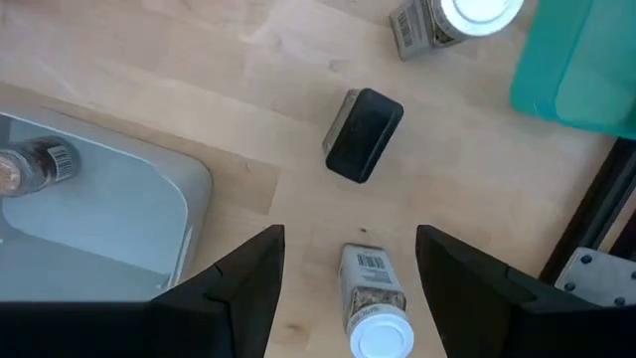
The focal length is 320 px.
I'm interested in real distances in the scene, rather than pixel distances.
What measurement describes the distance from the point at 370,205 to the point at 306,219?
62mm

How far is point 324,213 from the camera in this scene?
306 mm

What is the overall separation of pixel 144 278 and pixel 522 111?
1.223ft

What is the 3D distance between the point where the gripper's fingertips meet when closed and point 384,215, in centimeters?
20.5

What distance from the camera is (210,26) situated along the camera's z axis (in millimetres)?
261

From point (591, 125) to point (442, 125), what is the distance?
0.402 feet

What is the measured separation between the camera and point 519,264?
0.323m

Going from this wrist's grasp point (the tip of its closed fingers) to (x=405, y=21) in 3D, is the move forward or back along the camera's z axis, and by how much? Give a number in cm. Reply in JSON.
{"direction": "forward", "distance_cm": 11.3}

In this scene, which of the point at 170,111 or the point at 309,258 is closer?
the point at 170,111

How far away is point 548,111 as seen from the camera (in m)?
0.229

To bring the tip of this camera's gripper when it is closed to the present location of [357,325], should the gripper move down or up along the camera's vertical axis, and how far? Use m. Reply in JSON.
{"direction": "down", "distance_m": 0.080}

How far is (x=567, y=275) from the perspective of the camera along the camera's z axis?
30.0 cm

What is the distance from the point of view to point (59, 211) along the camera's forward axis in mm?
300

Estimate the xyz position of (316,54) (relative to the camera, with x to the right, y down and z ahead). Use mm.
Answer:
(-2, -105, 268)

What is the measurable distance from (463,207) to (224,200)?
227 millimetres

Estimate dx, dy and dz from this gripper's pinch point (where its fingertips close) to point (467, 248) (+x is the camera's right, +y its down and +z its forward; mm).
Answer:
(29, 0, -24)

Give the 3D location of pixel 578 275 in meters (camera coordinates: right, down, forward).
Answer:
(0.244, 0.090, 0.299)

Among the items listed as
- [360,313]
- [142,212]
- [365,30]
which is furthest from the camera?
[142,212]

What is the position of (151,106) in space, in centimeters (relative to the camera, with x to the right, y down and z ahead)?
(-14.6, -6.4, 27.7)

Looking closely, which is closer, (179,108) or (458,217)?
(179,108)

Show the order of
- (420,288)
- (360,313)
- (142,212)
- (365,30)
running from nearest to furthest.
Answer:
(360,313), (365,30), (142,212), (420,288)

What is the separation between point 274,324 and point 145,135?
227mm

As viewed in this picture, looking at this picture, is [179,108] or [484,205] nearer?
[179,108]

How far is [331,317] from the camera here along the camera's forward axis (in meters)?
0.337

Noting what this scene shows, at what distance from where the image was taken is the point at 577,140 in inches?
11.40

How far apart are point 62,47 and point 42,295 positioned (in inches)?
7.96

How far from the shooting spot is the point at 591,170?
0.974 feet
